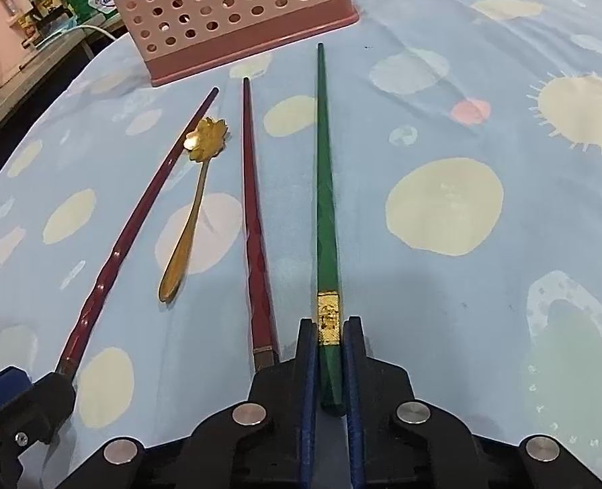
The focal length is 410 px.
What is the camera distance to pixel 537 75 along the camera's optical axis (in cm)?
17.7

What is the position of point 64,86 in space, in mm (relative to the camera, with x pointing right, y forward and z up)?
(-442, 641, 285)

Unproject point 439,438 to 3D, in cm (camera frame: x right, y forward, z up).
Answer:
(2.5, 6.9, -3.7)

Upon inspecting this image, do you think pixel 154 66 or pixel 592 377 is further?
pixel 154 66

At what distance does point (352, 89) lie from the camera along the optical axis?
218 millimetres

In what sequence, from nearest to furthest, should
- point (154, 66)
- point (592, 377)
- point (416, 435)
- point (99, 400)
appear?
point (416, 435)
point (592, 377)
point (99, 400)
point (154, 66)

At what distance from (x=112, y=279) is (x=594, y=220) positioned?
204 mm

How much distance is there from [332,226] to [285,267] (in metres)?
0.02

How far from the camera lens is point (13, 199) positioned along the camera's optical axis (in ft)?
0.97

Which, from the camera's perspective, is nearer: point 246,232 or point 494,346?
point 494,346

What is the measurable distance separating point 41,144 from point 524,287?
41.6 centimetres

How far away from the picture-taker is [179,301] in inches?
6.34

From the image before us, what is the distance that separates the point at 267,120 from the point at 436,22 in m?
0.14

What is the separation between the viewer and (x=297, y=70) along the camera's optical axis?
254 millimetres

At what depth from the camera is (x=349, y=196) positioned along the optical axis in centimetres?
16.6

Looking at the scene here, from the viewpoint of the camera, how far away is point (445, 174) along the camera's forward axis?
157mm

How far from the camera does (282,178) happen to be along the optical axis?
0.19m
